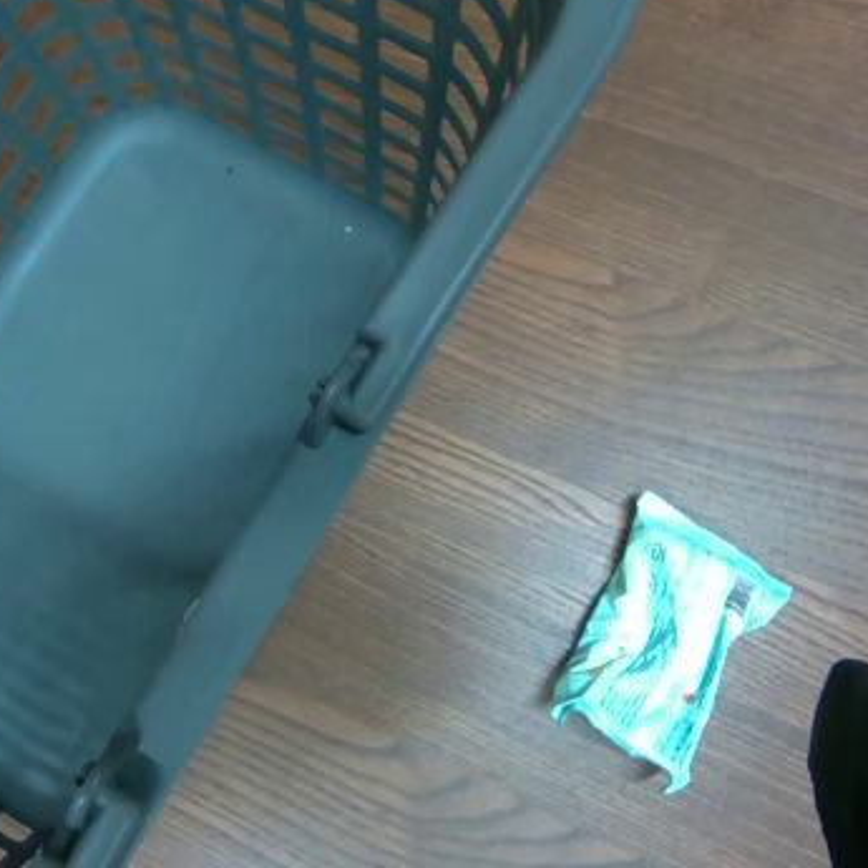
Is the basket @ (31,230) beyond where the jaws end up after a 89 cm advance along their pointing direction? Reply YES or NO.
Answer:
NO
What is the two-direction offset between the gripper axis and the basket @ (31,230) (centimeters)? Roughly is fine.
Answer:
Left by 19 cm and down by 4 cm
